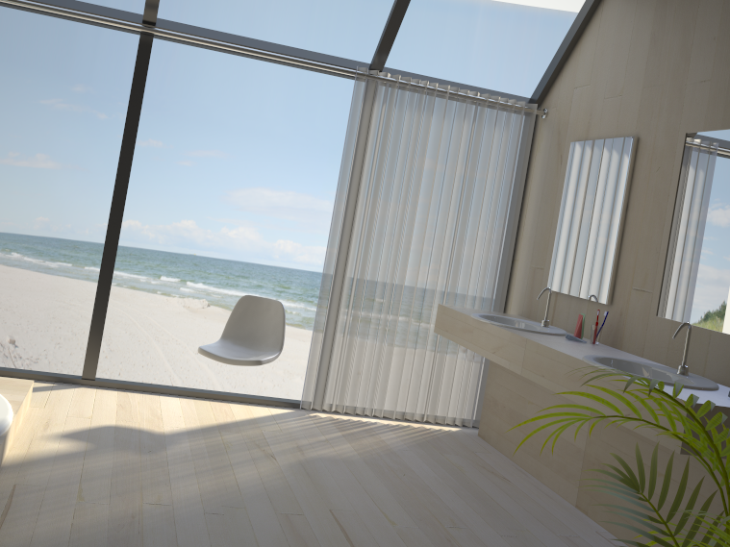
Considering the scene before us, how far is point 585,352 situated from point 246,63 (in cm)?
1220

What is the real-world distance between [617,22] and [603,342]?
177 centimetres

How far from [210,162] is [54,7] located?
1054 cm

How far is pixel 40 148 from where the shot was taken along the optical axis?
14.1m

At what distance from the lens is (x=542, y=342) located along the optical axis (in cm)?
399

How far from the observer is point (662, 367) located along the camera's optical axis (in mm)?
3684

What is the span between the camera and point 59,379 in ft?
15.9

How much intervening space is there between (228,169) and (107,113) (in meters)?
2.29

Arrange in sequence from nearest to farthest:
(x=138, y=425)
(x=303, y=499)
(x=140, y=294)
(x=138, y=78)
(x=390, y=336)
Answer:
(x=303, y=499) < (x=138, y=425) < (x=138, y=78) < (x=390, y=336) < (x=140, y=294)

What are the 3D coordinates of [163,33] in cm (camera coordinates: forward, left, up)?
(469, 114, 135)

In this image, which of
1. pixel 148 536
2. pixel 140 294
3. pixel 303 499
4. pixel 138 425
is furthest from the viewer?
pixel 140 294

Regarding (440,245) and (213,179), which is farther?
(213,179)

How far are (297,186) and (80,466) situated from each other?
1194 centimetres

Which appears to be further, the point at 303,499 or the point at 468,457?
the point at 468,457

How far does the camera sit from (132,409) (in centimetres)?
459

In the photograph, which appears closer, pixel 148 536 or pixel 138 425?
pixel 148 536

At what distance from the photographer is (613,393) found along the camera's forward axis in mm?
1721

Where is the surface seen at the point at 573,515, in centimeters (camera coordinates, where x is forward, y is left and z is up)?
(408, -97, -112)

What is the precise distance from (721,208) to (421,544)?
1885 millimetres

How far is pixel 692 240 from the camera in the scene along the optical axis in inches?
151

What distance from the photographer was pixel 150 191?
14806 mm

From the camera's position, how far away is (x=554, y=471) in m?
4.45

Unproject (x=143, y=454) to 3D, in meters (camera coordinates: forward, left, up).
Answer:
(3.86, 0.99, -0.81)
